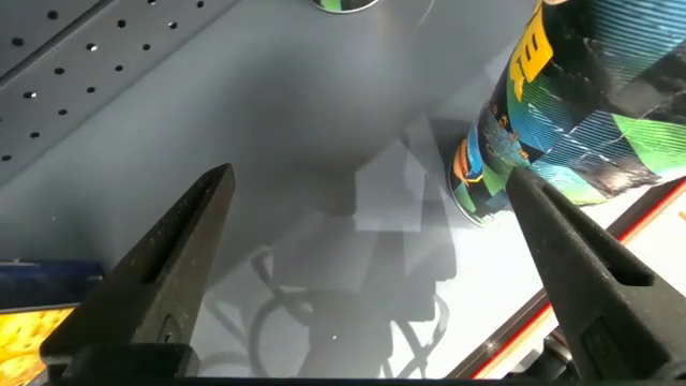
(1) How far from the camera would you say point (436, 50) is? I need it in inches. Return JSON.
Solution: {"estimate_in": 9}
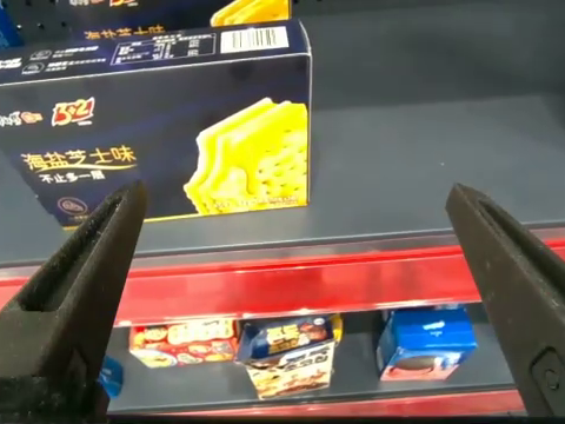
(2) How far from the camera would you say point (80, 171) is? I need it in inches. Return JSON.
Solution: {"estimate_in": 8}
